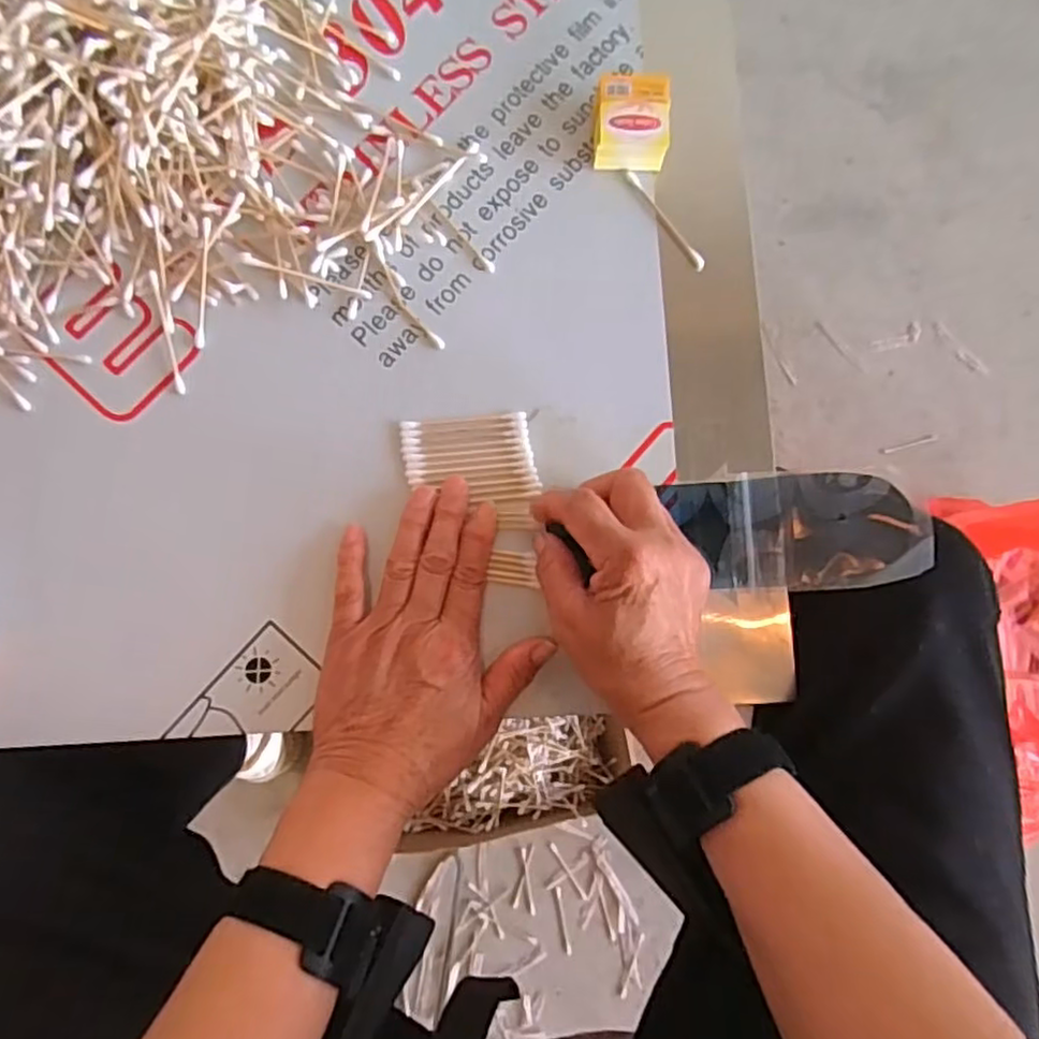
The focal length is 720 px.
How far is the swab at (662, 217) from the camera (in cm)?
42.8
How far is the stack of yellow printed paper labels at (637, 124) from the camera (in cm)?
42.2
